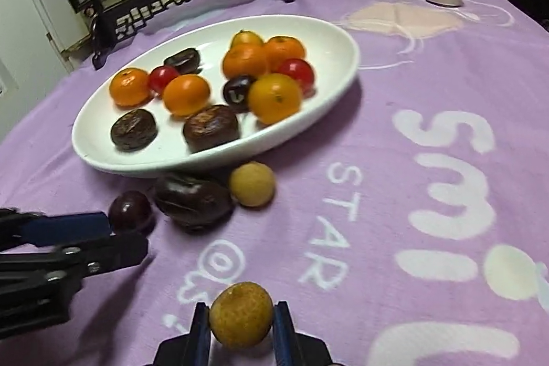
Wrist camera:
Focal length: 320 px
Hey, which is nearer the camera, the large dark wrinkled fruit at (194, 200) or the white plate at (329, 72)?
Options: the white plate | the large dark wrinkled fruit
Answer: the large dark wrinkled fruit
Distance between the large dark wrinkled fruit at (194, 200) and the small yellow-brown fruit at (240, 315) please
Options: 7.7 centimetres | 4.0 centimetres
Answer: 7.7 centimetres
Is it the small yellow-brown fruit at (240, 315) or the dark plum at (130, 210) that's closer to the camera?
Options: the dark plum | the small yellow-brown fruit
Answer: the small yellow-brown fruit
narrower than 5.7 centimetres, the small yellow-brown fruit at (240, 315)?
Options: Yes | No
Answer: Yes
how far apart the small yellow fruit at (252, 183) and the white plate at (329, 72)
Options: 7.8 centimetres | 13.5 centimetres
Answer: 13.5 centimetres
